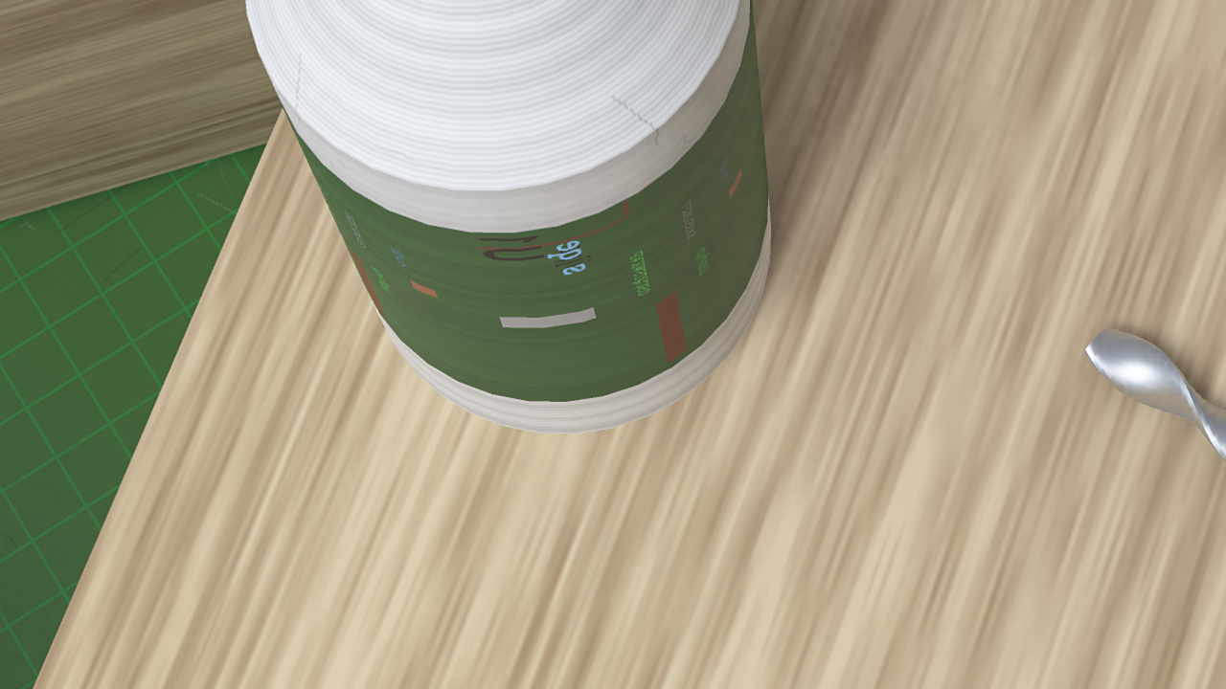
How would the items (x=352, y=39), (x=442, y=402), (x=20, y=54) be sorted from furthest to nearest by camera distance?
(x=20, y=54), (x=442, y=402), (x=352, y=39)

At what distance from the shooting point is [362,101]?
338 millimetres

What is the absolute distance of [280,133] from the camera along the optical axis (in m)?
0.447

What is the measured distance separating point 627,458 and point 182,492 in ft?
0.212

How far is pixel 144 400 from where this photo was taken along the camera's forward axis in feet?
2.392

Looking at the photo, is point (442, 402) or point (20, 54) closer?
point (442, 402)

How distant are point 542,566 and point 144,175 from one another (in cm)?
34.8

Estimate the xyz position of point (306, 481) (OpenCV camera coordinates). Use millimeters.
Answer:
(-44, 20, 428)

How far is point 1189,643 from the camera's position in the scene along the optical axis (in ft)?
1.344

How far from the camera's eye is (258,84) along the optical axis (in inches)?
28.17

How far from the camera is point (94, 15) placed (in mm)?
663

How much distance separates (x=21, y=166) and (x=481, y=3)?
417 millimetres

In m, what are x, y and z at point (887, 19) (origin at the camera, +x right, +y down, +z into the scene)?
(0.041, -0.049, 0.445)

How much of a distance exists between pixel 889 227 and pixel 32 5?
0.920 feet

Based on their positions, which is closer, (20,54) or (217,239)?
(20,54)

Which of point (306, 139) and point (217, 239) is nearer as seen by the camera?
point (306, 139)

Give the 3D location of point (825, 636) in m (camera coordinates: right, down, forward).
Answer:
(0.030, 0.041, 0.414)

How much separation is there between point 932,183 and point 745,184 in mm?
56

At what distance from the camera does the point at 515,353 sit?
0.394 meters

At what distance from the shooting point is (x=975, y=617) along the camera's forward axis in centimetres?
41.3

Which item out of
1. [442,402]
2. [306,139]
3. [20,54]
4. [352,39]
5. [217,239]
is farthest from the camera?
[217,239]

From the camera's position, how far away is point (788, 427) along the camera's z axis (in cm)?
42.5

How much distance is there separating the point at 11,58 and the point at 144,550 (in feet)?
0.886
